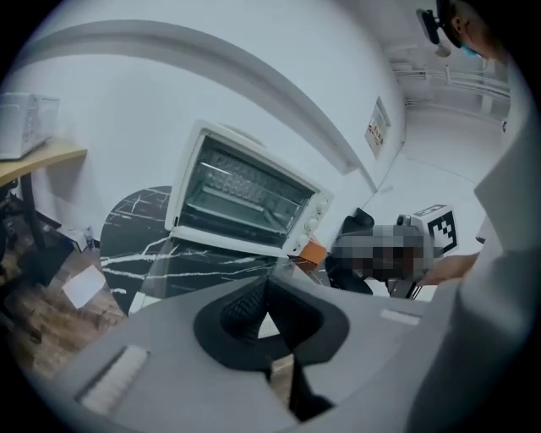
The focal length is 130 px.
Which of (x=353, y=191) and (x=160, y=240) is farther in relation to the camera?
(x=353, y=191)

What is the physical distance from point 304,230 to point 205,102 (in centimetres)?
80.0

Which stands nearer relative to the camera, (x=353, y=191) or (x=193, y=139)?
(x=193, y=139)

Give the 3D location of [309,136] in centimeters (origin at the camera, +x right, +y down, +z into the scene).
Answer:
(31.5, -57.6, 83.7)

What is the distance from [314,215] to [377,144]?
1.414 metres

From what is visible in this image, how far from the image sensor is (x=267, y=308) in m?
0.095

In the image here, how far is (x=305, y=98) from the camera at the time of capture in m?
0.580

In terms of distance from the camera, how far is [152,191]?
39.5 centimetres

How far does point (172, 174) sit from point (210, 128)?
595mm

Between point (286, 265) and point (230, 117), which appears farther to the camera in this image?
point (230, 117)

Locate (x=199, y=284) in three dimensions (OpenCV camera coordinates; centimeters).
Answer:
(-12.6, 13.2, 20.3)

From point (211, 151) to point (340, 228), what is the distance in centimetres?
150.9

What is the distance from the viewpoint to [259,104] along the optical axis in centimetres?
62.3

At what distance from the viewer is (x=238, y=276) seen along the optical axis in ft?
0.885

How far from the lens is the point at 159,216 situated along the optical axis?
0.307 m

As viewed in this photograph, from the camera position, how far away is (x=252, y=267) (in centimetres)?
31.5

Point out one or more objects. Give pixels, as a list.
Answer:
- oven [244,198]

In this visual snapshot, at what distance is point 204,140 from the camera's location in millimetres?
217
